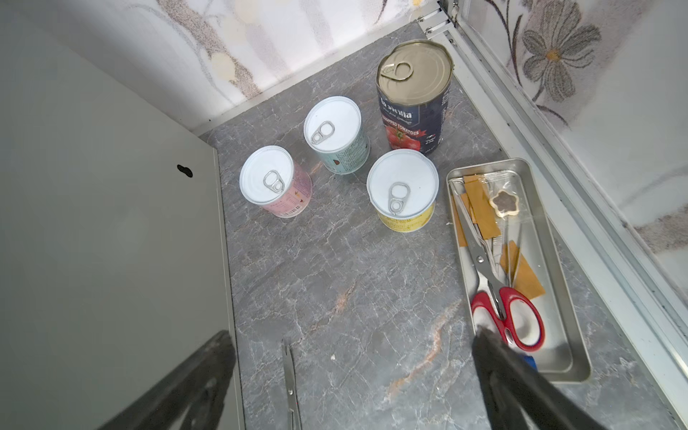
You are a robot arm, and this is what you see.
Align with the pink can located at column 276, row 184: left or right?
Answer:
Left
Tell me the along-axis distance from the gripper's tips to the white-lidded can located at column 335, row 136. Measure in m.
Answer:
0.241 m
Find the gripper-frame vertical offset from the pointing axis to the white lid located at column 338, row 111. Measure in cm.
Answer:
Up by 5.0 cm
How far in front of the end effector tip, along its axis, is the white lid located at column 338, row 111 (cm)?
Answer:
26.3 cm
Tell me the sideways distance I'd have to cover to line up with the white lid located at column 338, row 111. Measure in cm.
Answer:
Left by 1.5 cm
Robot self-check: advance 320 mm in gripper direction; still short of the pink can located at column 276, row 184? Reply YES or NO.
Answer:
NO
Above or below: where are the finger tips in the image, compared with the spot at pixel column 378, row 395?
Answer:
Above
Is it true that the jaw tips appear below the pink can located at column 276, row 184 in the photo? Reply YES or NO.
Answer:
YES
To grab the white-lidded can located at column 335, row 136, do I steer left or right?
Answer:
Left
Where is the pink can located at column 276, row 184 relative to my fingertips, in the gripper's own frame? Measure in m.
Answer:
Left by 0.092 m, down by 0.025 m and forward by 0.219 m
